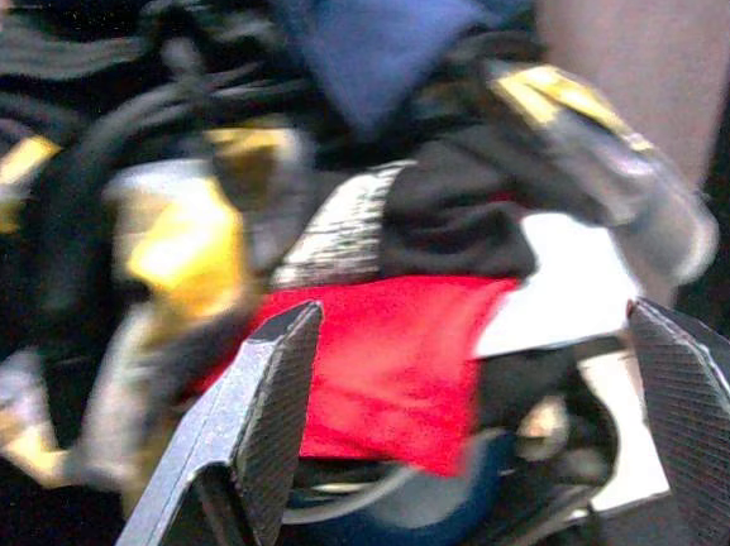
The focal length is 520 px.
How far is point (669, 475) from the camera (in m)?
0.089
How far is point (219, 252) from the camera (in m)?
0.181
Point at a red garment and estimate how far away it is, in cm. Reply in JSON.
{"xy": [378, 354], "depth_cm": 18.4}
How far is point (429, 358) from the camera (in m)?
0.179
